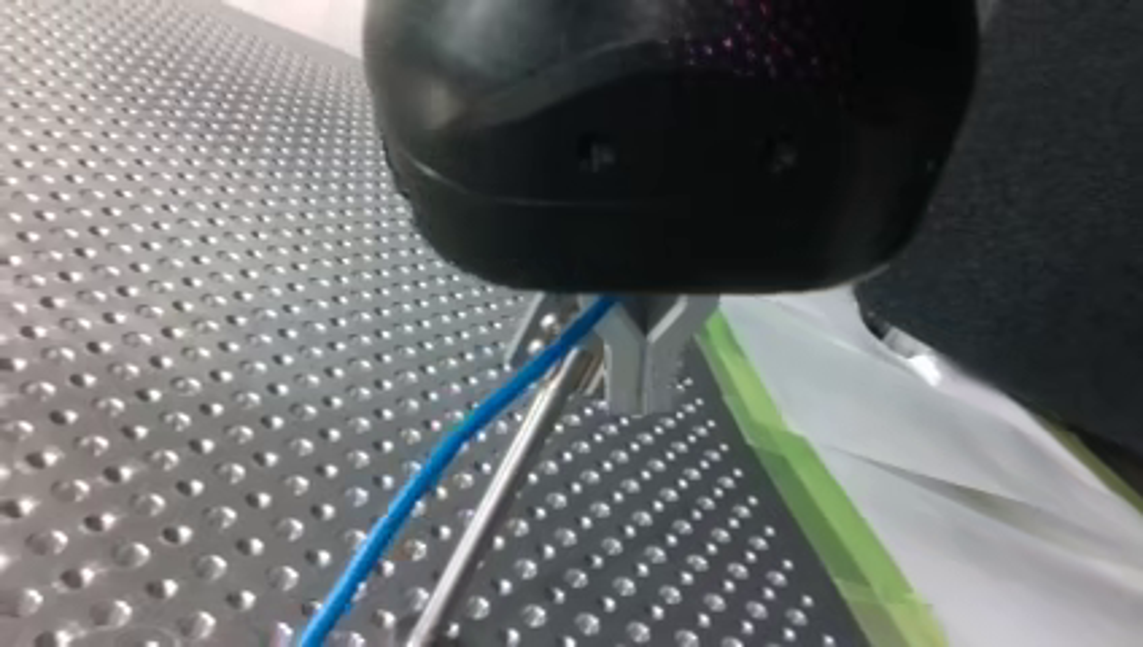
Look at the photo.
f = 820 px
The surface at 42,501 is 0.0 inches above the table.
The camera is 7.6 inches above the table.
